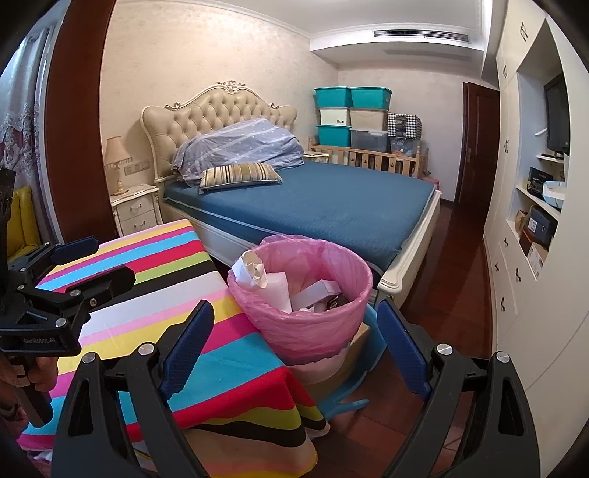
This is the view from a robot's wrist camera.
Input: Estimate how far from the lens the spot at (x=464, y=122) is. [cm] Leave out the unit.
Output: 241.2
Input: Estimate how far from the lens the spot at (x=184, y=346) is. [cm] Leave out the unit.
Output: 8.1
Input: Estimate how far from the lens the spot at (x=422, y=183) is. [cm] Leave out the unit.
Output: 171.3
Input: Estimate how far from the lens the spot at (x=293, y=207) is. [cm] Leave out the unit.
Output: 108.2
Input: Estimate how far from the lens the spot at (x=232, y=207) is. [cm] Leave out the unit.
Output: 117.2
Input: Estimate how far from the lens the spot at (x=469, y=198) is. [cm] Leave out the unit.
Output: 269.0
